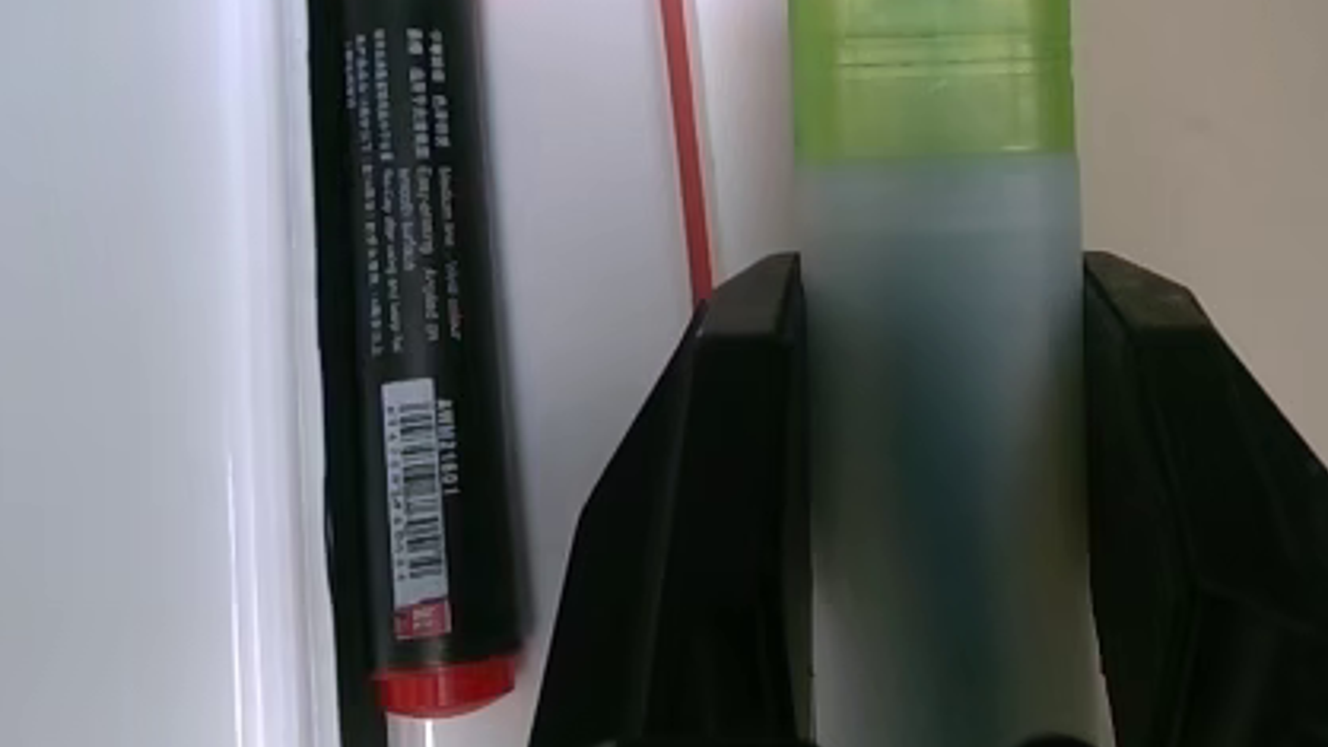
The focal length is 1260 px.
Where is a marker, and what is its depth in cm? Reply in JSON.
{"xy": [424, 294], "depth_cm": 15.2}
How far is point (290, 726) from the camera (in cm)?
14.5
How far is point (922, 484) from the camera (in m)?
0.101
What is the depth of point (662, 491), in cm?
8.5
